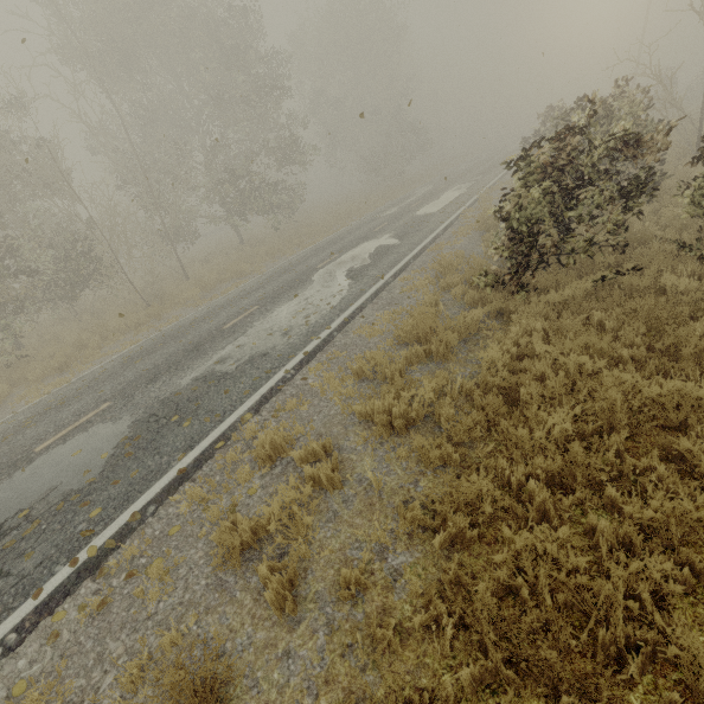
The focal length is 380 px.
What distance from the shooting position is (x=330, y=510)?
14.3 feet

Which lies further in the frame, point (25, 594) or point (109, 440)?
point (109, 440)

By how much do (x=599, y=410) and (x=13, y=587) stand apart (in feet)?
22.8

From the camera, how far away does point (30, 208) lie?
1573cm

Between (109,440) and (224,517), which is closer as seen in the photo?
(224,517)

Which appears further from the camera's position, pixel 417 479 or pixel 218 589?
pixel 417 479

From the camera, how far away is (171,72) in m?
22.7

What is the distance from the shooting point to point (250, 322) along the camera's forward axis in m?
10.5

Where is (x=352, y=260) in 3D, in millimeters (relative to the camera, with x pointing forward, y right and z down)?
(13852, 16, -3365)

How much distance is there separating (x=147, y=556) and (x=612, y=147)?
884cm

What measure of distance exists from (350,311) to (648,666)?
7.85m

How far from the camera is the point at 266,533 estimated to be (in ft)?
14.0

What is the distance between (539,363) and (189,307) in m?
14.0

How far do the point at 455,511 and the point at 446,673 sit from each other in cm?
132

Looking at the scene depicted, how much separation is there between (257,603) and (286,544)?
549 millimetres

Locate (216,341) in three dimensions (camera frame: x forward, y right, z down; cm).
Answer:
(983, -353, -26)

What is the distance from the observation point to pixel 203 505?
4975 millimetres

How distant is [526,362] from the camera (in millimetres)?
5691

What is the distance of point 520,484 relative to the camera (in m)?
3.97

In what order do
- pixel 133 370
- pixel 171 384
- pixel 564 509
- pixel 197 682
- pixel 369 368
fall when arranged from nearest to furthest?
pixel 197 682, pixel 564 509, pixel 369 368, pixel 171 384, pixel 133 370

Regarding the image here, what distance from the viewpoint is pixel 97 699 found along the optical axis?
3.21 metres

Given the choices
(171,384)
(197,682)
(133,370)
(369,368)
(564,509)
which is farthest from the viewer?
(133,370)

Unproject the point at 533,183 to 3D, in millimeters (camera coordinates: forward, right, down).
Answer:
(6903, 3312, -3079)
